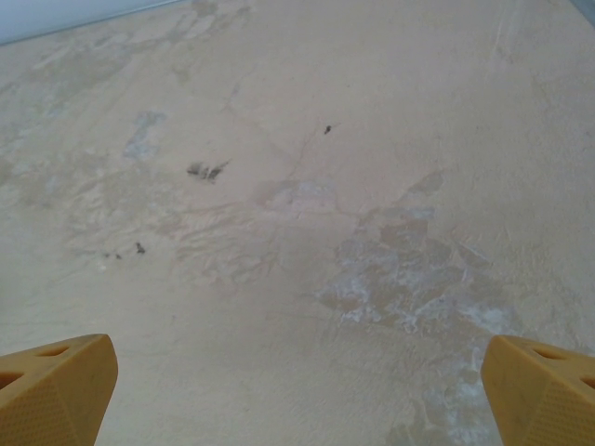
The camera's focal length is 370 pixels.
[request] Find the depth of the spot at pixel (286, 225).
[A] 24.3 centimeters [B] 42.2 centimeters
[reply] A
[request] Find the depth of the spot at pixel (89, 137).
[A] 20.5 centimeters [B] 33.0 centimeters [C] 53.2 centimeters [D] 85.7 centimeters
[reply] B
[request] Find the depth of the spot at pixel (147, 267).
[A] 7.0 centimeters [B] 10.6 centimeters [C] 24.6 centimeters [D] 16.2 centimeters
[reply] C
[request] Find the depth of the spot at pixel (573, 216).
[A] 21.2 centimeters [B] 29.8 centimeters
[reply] A
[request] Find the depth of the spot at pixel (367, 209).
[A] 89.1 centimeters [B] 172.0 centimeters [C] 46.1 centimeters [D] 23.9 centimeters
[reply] D
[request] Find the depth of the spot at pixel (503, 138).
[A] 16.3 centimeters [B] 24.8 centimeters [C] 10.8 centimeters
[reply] B
